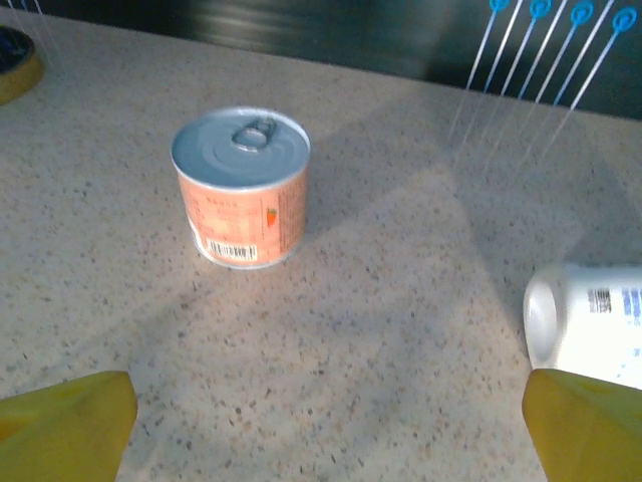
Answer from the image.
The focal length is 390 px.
Measure the gap from the fingertips to the can seen at (x=239, y=158). Measure in millimetres.
148
How far left/right must the TCP travel to sit in line with the barcode seen at (x=239, y=253) (millimetres)? Positive means right.
-50
How much reach is still needed along the approach axis to get level with the barcode seen at (x=239, y=253) (millimetres)?
131
